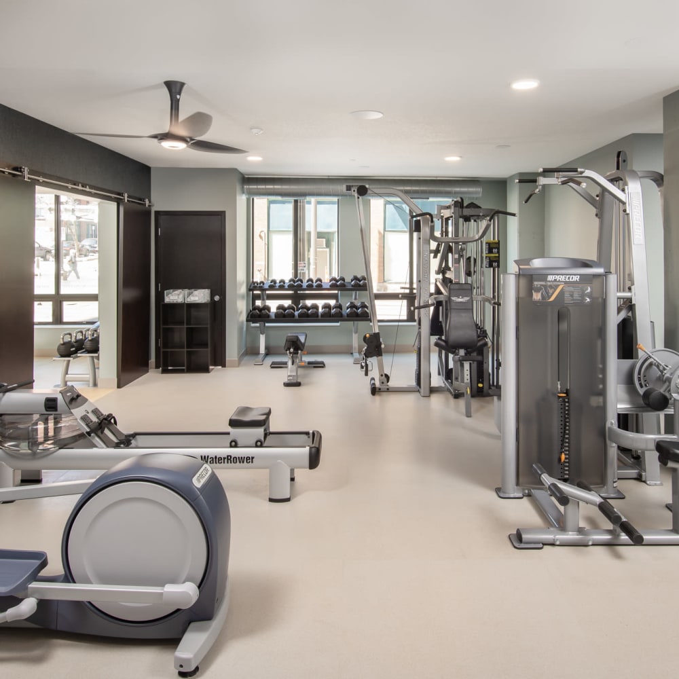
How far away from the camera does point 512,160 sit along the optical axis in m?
7.11

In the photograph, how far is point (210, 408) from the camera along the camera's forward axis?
544cm

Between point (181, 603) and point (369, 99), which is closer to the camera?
point (181, 603)

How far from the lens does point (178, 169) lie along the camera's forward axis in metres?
7.61

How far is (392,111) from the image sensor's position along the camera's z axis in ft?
16.2

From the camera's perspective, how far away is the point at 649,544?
8.85 ft

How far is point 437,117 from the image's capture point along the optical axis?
5.11m

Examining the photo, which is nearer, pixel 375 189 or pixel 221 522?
pixel 221 522

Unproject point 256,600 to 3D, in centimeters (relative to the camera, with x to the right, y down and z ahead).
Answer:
(-31, 97, 222)

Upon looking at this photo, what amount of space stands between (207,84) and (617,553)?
150 inches

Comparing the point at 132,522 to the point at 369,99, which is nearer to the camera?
the point at 132,522

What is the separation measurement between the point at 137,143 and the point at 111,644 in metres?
5.27

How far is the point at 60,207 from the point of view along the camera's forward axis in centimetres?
917

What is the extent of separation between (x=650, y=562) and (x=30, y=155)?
203 inches

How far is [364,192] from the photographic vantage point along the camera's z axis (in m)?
5.79

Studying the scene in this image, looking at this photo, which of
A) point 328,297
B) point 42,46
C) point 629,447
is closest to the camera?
point 629,447

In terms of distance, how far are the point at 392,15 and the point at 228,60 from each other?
118cm

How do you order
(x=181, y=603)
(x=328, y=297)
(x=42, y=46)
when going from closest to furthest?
(x=181, y=603) → (x=42, y=46) → (x=328, y=297)

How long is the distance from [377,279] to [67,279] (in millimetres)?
4834

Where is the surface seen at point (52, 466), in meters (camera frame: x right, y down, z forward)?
(-1.51, 0.67, 3.16)

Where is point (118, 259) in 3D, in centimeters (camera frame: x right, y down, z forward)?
(-244, -89, 663)

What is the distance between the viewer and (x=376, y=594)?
2.28 metres

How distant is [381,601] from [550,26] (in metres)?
2.92
